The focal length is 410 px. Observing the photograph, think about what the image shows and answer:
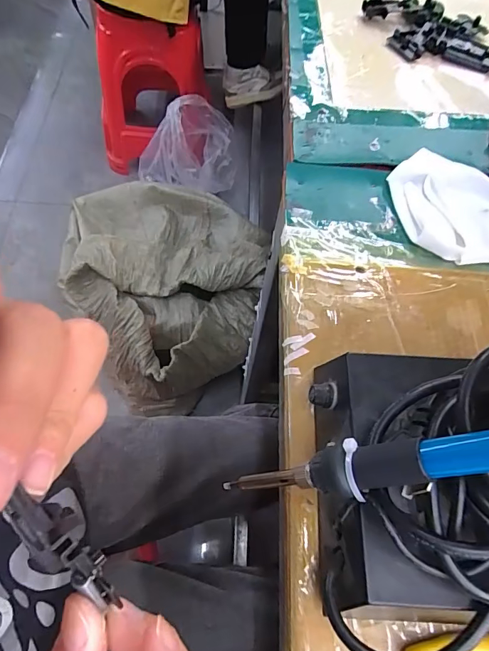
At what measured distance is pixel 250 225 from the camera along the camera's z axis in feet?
3.248

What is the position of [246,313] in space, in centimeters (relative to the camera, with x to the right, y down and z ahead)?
(0.4, -2.4, 86.9)

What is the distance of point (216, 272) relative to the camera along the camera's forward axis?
835mm

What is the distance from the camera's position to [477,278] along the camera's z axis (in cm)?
33.2

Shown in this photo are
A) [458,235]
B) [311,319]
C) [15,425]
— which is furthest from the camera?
[458,235]

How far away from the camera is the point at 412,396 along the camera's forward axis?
198 millimetres

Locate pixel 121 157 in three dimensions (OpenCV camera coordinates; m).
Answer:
(-0.429, -0.583, 1.428)

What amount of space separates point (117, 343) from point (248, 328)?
278 millimetres

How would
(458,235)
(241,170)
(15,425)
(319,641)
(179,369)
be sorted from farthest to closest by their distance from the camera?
(241,170), (179,369), (458,235), (319,641), (15,425)

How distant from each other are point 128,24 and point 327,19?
87.6cm

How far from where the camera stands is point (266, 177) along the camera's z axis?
127.3 cm

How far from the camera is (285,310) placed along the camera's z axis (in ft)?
1.004

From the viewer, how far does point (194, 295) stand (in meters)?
0.866

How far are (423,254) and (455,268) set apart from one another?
26 mm

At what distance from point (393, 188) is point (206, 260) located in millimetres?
548

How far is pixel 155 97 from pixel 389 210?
5.171ft

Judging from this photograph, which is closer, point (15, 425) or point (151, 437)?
point (15, 425)

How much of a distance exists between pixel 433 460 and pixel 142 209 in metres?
0.989

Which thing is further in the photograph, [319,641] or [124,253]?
[124,253]

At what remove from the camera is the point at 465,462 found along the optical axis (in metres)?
0.149

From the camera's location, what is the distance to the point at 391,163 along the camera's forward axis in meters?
0.391

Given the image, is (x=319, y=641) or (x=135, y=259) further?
(x=135, y=259)

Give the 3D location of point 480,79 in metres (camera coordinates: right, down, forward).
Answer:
(0.266, -0.277, 0.480)
